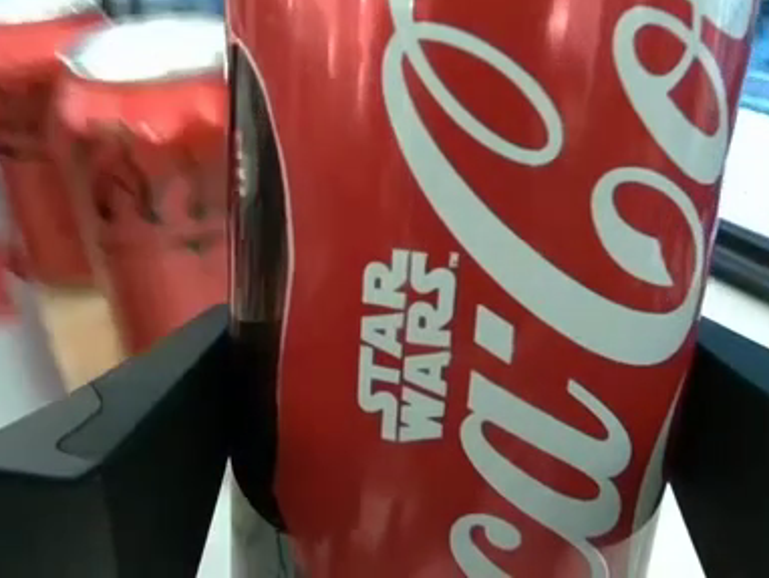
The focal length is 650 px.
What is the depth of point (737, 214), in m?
0.627
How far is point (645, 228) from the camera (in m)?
0.067
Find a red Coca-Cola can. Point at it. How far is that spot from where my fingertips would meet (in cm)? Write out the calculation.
Where the fingertips would meet: at (410, 336), depth ≈ 11.0 cm
Red Coca-Cola can: at (494, 3), depth ≈ 6.2 cm
Forward = object depth - fingertip depth = 6.2 - 11.0 = -4.8 cm
Right of the fingertips ≈ 0.4 cm
Down from the fingertips ≈ -4.0 cm
Distance = sqrt(forward^2 + right^2 + down^2) = sqrt((-4.8)^2 + 0.4^2 + (-4.0)^2) = 6.3 cm
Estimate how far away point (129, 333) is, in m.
0.209
